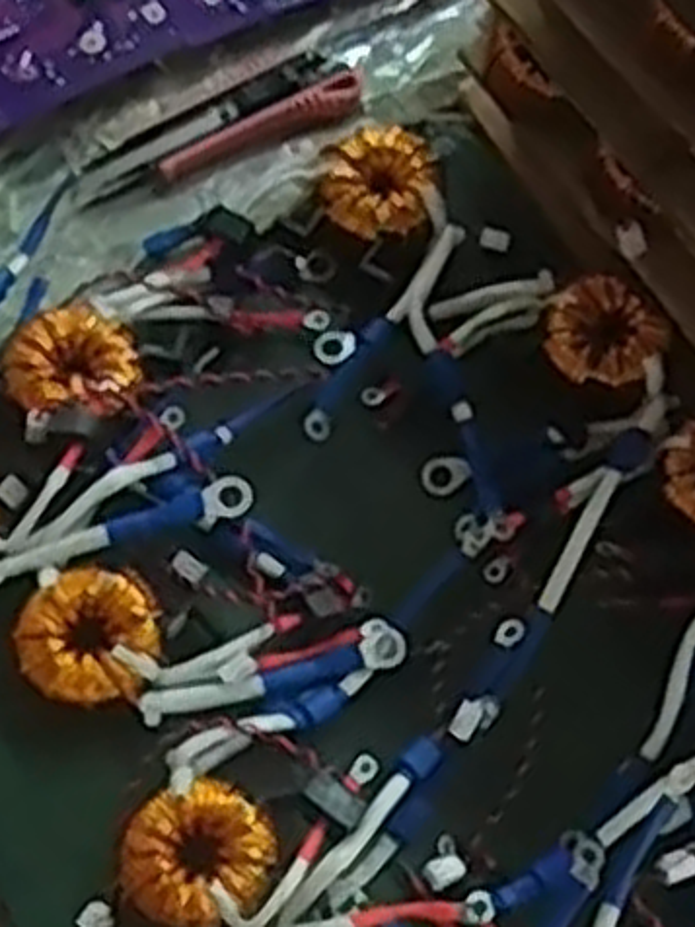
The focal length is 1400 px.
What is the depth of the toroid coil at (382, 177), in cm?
67.4
